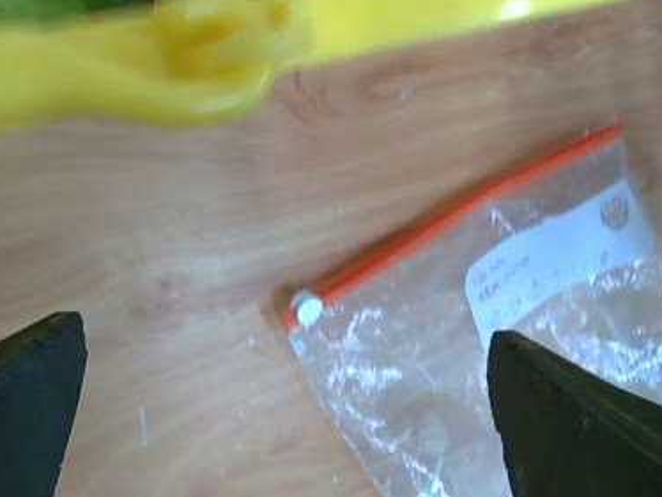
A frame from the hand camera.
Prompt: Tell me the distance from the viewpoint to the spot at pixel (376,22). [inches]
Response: 5.0

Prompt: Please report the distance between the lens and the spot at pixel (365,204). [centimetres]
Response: 40.3

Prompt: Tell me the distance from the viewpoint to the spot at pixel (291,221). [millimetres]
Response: 380

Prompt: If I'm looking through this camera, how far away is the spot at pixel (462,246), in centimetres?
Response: 43.9

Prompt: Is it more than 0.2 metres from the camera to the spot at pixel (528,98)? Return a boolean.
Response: true

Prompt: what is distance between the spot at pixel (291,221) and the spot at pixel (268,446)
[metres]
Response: 0.126

